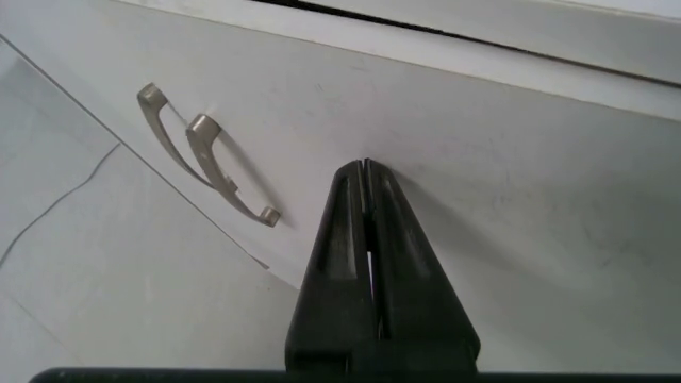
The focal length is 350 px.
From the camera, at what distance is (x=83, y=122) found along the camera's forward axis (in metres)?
1.42
